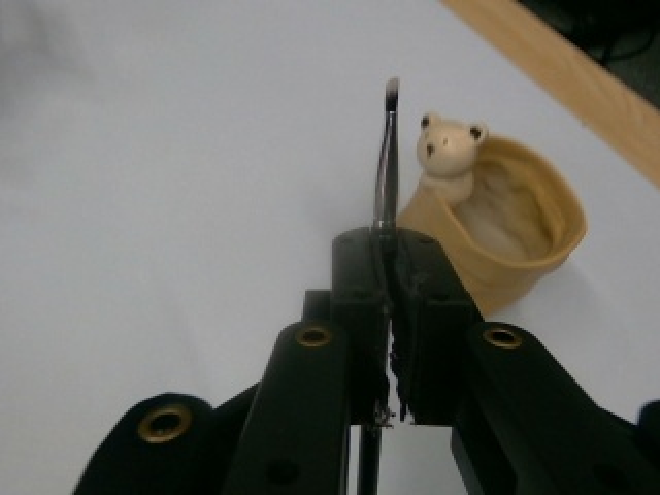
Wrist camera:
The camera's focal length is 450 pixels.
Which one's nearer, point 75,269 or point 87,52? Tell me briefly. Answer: Should be point 75,269.
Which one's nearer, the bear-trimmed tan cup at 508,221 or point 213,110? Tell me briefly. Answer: Should be the bear-trimmed tan cup at 508,221.
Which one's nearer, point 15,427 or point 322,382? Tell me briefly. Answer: Should be point 322,382.
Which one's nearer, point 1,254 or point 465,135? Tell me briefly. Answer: Should be point 465,135.
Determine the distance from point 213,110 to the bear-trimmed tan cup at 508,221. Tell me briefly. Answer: Best guess: 22.4 cm.
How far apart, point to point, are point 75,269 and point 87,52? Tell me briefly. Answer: I get 20.2 cm.
